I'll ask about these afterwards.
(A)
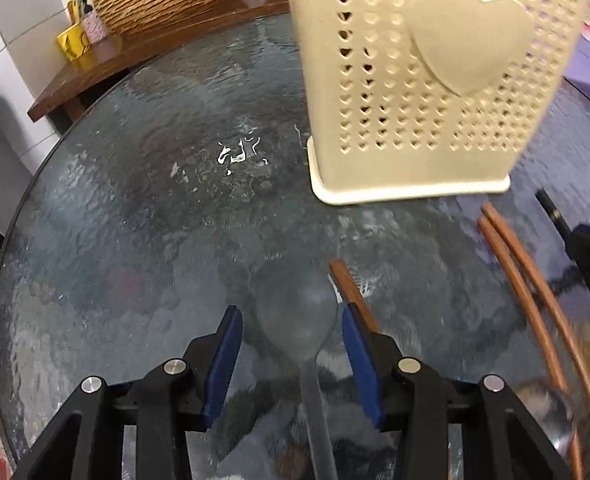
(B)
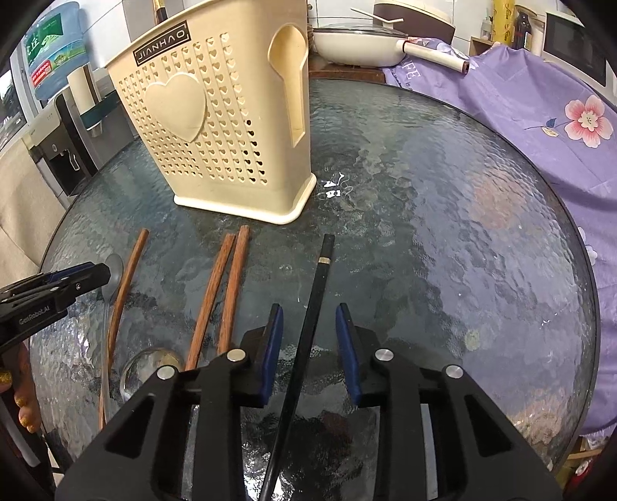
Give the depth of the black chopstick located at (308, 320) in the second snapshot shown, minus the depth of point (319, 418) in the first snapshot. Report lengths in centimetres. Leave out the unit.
2.5
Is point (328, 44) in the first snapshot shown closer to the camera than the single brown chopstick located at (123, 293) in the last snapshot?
yes
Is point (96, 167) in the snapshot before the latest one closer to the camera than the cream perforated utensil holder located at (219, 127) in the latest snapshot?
no
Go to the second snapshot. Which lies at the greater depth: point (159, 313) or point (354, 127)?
point (354, 127)
